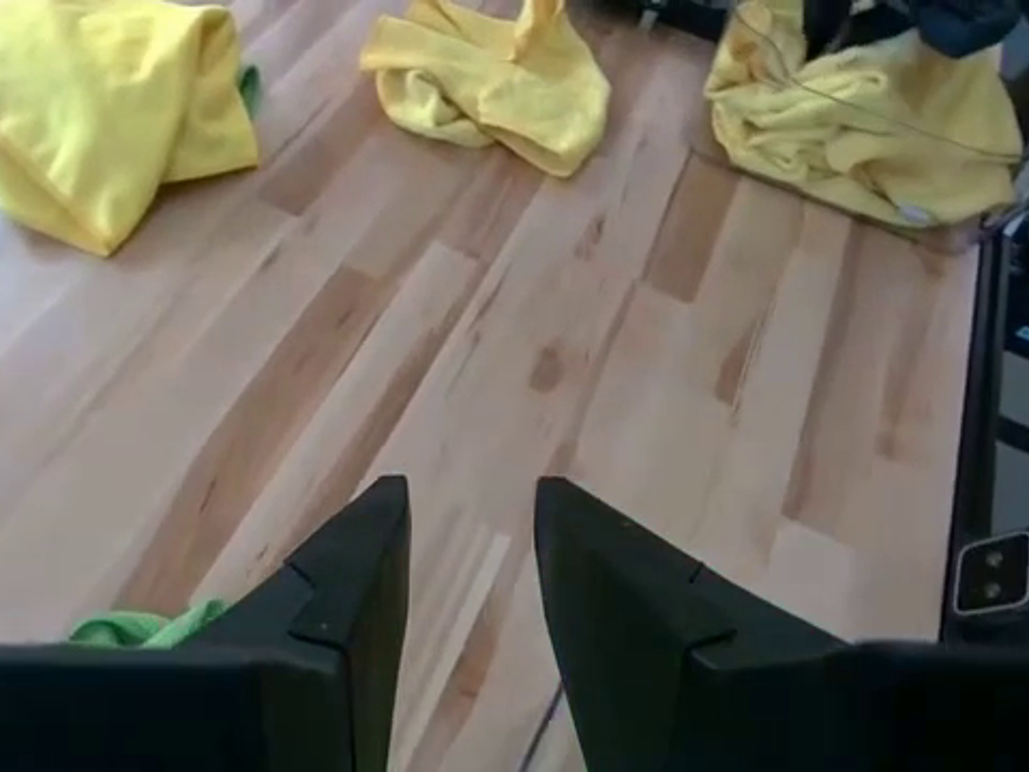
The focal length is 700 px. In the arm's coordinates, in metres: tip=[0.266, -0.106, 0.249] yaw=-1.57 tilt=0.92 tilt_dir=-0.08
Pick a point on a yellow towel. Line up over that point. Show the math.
Yellow towel: pixel (95, 78)
Going straight down, the gripper lands at: (378, 723)
Gap right in the picture ≈ -0.192 m
Gap up in the picture ≈ 0.349 m
Picture right, in the arm's axes = (cos(yaw), sin(yaw)) = (cos(-1.57), sin(-1.57)) = (0.001, -1.000)
Picture up, in the arm's axes = (-sin(yaw), cos(yaw)) = (1.000, 0.001)
Move = gap right × picture right + gap up × picture up = -0.192 × (0.001, -1.000) + 0.349 × (1.000, 0.001) = (0.349, 0.192) m
Target = tip + move = (0.266, -0.106) + (0.349, 0.192) = (0.615, 0.086) m
Distance to move = √(0.349² + 0.192²) = 0.398 m
Lined up before the move (within 0.02 m)? 0.398 ≥ 0.02, so no
